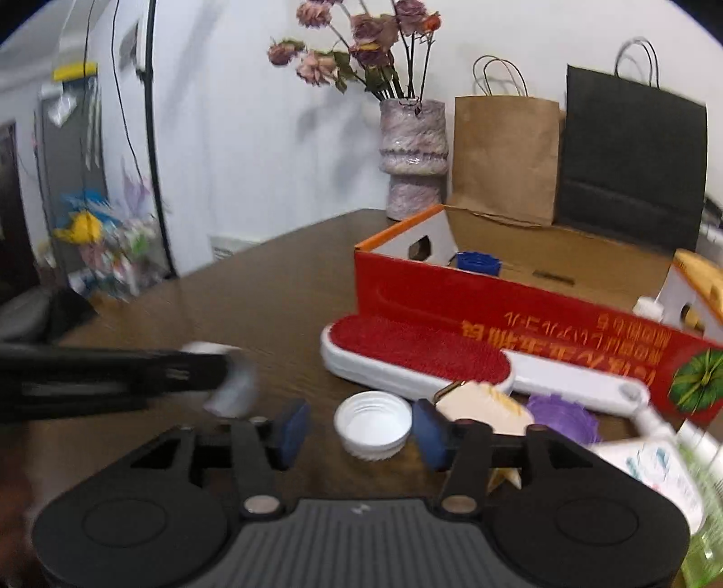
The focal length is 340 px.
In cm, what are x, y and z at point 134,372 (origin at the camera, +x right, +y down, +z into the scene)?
(-7.4, 1.5, 9.0)

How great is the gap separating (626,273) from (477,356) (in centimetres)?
29.8

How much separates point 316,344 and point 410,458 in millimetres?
132

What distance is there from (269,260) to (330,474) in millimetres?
352

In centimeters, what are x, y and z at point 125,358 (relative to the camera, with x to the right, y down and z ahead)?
(-7.5, 1.0, 8.7)

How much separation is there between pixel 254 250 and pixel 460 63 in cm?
54.0

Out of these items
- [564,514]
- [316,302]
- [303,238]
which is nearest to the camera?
[564,514]

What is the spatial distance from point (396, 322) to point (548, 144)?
0.455 meters

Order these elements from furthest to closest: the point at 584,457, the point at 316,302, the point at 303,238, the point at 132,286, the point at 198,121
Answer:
the point at 132,286
the point at 198,121
the point at 303,238
the point at 316,302
the point at 584,457

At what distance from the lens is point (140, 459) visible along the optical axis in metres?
0.065

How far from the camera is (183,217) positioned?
130.0cm

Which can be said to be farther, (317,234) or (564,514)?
(317,234)

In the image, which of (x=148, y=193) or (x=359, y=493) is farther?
(x=148, y=193)

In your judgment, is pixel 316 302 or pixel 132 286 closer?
pixel 316 302

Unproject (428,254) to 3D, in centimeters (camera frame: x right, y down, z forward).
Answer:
(7.2, -7.9, 36.3)

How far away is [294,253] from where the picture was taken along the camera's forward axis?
47.0cm

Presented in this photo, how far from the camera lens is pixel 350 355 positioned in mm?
215

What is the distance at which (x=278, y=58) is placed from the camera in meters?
0.522

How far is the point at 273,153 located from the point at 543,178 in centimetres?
73.9

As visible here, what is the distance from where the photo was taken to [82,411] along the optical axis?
0.238 ft

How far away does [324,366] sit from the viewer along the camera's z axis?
0.817ft

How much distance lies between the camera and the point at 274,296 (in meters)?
0.354

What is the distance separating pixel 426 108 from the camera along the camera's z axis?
495 mm
